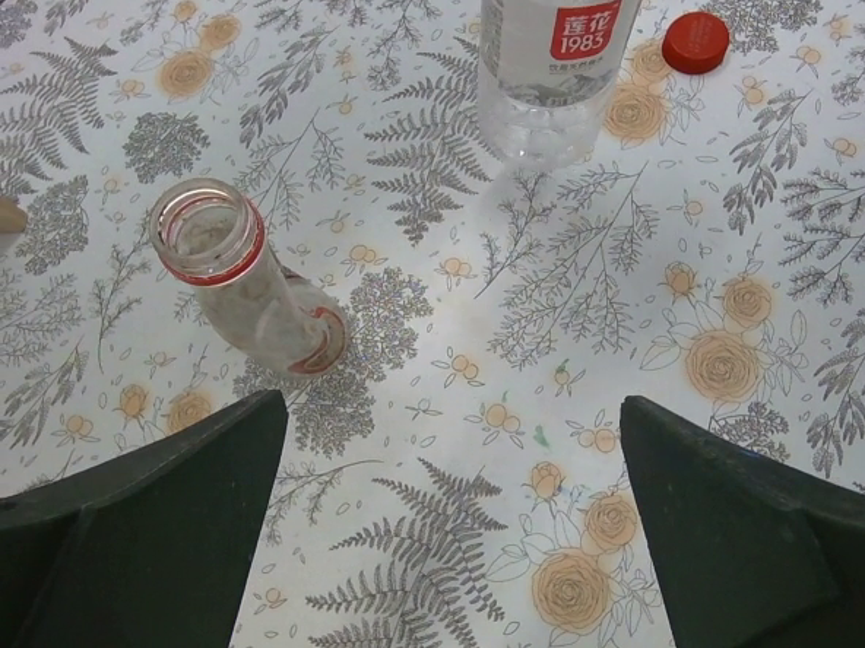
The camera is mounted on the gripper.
- What's the left-right separation from the fingertips to the bottle at pixel (260, 307)? Round it.
- 8 centimeters left, more or less.
- does the gripper need to shift right to line up with the red-and-white label at pixel (582, 32)
Return a boolean.
- True
- How far forward must the end effector still travel before its fingertips come level with the red-and-white label at pixel (582, 32)? Round it.
- 17 centimeters in the pointing direction.
- I want to know how far the bottle at pixel (260, 307) is from the camera. Round it.
- The depth is 24 centimeters.
